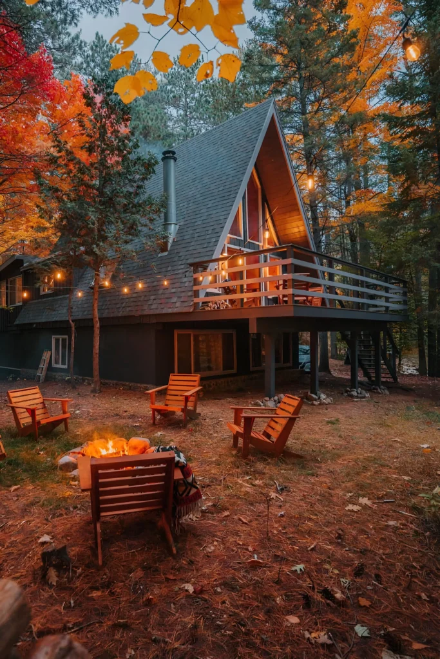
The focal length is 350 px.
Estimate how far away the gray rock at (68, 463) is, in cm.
499.6
